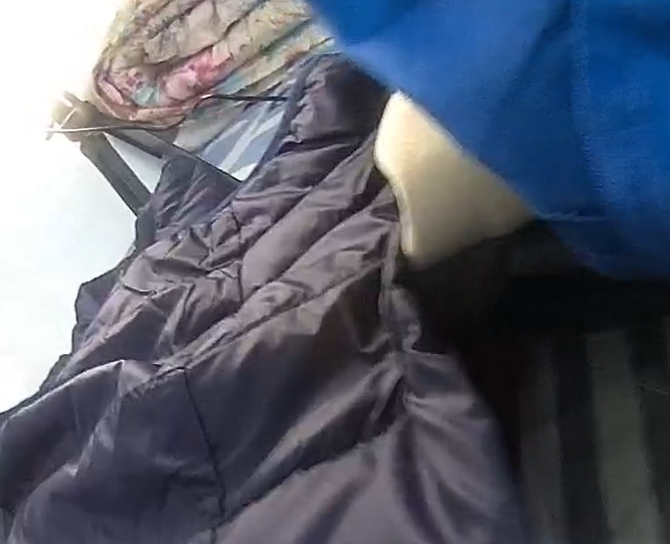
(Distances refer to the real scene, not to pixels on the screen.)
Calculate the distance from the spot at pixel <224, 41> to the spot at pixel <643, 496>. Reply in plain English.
Roughly 94.2 centimeters in a straight line.
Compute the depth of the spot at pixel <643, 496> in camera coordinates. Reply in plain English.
10.9 centimeters or so.
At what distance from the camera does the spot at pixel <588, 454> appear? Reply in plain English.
Its depth is about 12.8 centimeters.
